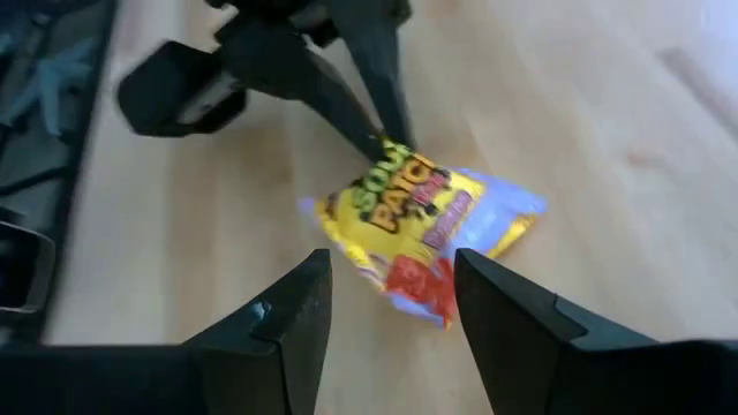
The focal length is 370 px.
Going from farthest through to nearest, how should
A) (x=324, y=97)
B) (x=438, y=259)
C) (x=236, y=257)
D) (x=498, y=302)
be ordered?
(x=236, y=257)
(x=324, y=97)
(x=438, y=259)
(x=498, y=302)

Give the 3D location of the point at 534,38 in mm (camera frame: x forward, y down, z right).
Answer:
(189, -85, 85)

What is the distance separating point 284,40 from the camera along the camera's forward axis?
0.478 ft

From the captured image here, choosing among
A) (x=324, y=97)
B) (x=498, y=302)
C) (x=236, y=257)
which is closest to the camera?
(x=498, y=302)

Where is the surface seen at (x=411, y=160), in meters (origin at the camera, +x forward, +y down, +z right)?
(0.139, -0.017, 0.016)

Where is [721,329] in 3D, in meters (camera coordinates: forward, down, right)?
(0.116, 0.039, 0.110)

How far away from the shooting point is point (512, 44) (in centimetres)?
19.1

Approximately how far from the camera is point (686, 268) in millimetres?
126

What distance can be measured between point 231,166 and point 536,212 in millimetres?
154

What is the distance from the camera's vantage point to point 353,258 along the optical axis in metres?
0.137

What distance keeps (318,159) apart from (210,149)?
71 mm

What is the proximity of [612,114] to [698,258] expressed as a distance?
6.6 cm

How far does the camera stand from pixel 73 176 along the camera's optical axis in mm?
237

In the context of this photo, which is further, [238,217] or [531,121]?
[238,217]

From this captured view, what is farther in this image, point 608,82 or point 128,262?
point 128,262

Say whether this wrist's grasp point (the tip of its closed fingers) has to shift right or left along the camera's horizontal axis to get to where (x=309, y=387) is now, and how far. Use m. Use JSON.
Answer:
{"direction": "left", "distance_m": 0.022}

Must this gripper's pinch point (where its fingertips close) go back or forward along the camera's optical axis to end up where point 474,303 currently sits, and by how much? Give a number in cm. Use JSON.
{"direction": "back", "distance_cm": 1.8}

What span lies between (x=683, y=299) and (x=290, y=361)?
0.431 feet

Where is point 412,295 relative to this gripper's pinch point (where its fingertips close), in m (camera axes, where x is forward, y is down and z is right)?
(0.015, 0.011, 0.004)

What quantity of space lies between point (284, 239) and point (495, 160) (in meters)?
0.101

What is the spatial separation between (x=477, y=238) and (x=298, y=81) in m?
0.092

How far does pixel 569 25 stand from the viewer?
0.187m

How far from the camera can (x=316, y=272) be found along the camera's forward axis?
8.6cm

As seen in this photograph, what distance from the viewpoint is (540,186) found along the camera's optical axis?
0.501 ft

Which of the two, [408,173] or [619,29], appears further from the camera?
[619,29]

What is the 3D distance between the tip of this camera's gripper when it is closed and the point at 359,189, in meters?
0.043

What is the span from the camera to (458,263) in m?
0.103
